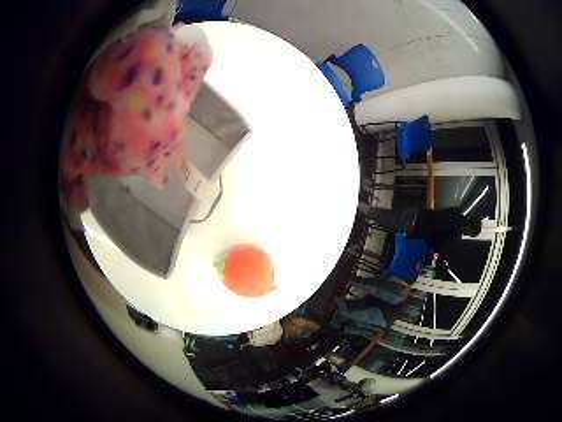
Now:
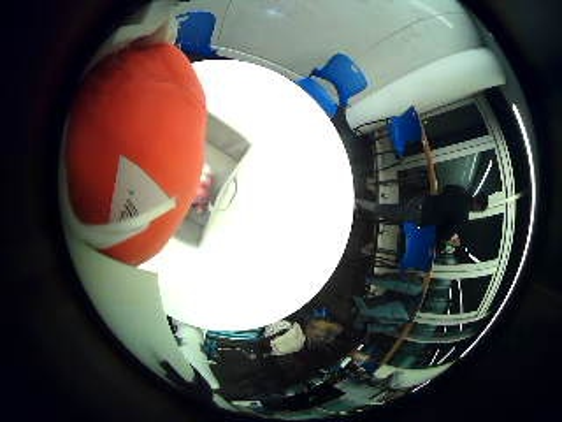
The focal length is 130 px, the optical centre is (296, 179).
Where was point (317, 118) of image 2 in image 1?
[331, 106]
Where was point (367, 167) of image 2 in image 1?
[366, 168]
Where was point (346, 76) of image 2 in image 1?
[365, 70]
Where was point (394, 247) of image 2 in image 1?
[379, 251]
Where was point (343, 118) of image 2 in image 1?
[352, 113]
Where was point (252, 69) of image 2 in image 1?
[265, 36]
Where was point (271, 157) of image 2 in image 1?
[274, 147]
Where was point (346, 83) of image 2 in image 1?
[364, 77]
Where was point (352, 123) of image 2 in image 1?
[359, 120]
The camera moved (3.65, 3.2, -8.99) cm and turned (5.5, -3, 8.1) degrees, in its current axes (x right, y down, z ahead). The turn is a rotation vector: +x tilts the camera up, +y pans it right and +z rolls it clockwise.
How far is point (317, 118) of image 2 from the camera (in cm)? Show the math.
Same point in image 1: (331, 106)
Lens distortion: too large to triangulate
Depth ≈ 59.6 cm
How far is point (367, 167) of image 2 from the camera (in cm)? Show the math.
Same point in image 1: (366, 168)
Lens distortion: too large to triangulate
Depth ≈ 220.5 cm
